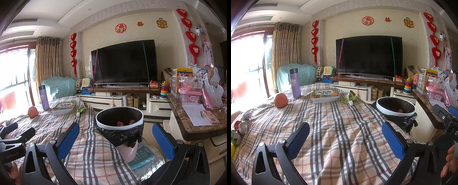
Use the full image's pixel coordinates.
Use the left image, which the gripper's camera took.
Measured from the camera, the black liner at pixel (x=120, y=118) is 17.7 in away.
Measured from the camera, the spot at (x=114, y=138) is 10.1 in away.
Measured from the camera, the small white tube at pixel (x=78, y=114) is 16.1 in away.
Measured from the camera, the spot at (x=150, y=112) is 44.9 in away.
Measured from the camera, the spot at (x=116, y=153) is 8.1 in away.
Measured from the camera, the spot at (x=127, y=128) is 10.4 in away.
